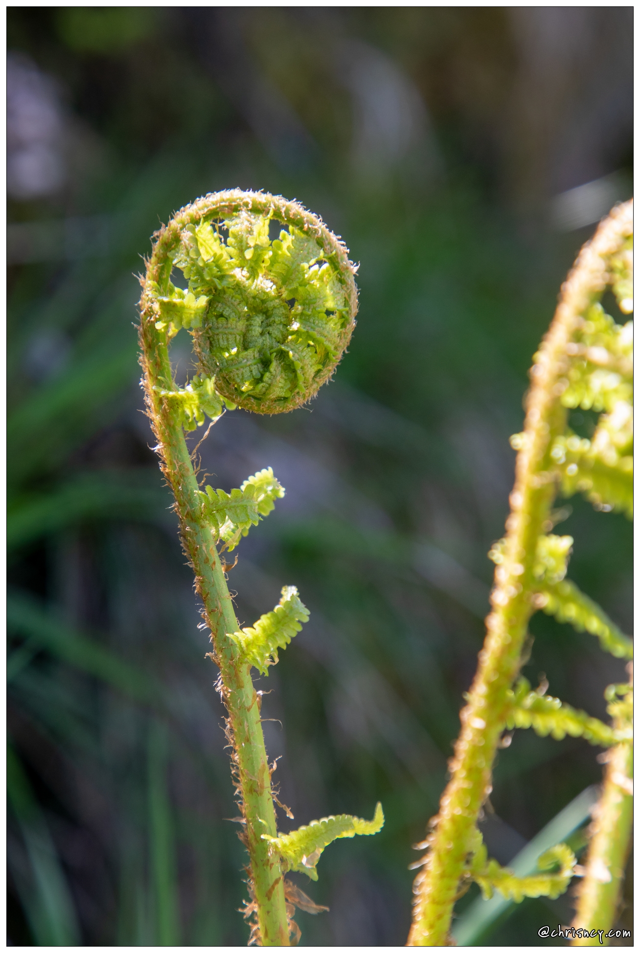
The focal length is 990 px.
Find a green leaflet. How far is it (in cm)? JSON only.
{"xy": [568, 595], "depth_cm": 16.9}
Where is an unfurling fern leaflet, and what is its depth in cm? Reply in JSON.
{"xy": [249, 368], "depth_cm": 14.8}
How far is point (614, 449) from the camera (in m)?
0.177
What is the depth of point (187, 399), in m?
0.137
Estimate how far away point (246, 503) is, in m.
0.144
